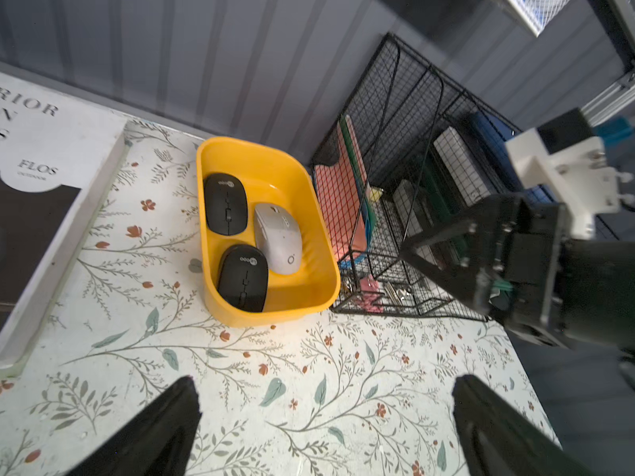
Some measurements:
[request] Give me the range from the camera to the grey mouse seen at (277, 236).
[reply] 35.6 cm
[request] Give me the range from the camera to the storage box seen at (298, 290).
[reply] 37.2 cm
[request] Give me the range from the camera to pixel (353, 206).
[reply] 38.4 cm
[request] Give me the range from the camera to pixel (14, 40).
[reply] 34.6 cm
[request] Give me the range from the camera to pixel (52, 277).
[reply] 23.5 cm
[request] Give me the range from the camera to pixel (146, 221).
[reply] 32.4 cm
